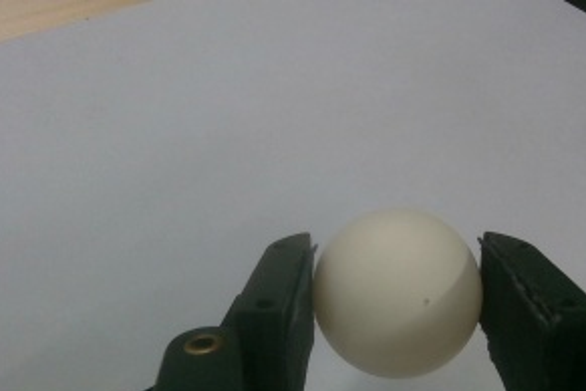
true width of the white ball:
3.4 centimeters
